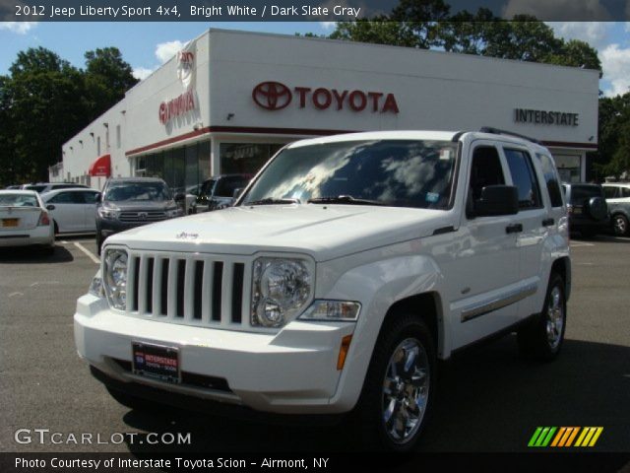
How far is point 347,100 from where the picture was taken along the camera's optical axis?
24.2 meters

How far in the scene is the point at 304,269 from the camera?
126 inches

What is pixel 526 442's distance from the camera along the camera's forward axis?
13.2 ft

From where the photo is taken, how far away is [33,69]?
7394cm

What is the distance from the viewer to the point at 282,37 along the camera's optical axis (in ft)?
75.0

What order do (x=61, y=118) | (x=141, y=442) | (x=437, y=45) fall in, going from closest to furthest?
(x=141, y=442), (x=437, y=45), (x=61, y=118)

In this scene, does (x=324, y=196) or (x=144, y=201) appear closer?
(x=324, y=196)

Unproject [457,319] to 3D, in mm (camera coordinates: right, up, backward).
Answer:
(925, -541, -4148)

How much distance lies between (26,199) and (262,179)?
37.2 feet

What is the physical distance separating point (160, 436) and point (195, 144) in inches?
887

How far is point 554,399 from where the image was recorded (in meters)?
4.81

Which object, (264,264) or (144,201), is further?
(144,201)

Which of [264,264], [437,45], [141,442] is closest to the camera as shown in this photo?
[264,264]

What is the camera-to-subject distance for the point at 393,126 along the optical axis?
25.3 m

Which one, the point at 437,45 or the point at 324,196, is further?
the point at 437,45

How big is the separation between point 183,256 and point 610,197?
66.2 feet

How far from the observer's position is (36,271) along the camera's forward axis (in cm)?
1184

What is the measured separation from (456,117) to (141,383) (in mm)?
24817

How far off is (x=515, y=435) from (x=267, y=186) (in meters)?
2.58

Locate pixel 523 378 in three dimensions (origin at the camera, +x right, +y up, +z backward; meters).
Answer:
(1.76, -1.20, -5.38)

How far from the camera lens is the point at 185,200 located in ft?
51.7

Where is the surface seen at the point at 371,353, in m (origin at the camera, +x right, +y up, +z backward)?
(0.29, -0.60, -3.27)

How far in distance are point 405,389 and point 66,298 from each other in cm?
656
